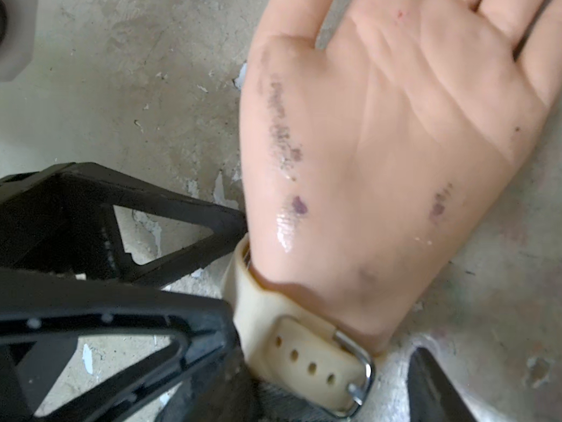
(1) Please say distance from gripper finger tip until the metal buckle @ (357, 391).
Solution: 0.5 in.
